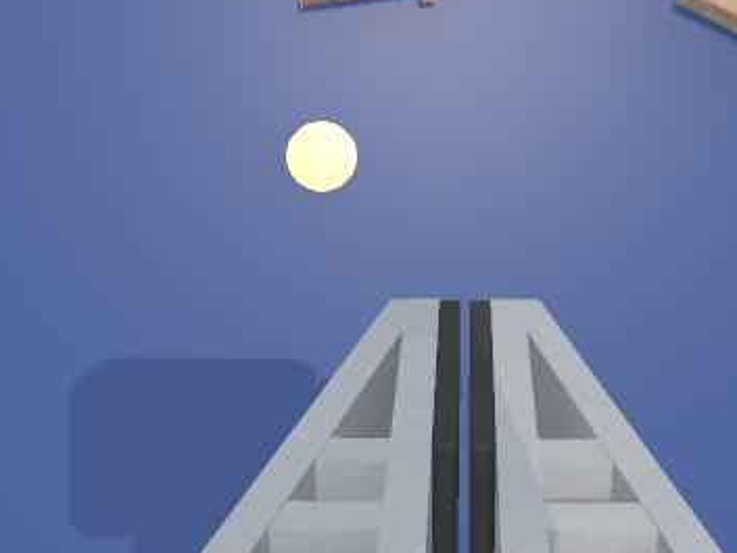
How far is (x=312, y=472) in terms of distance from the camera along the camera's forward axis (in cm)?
9.9

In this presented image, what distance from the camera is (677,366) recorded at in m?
0.356

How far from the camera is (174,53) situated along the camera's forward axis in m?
0.346

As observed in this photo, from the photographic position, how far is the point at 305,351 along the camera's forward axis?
0.354 meters

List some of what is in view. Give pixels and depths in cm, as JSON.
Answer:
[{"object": "coin", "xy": [322, 155], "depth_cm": 34.7}]

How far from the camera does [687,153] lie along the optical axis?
35.0 centimetres
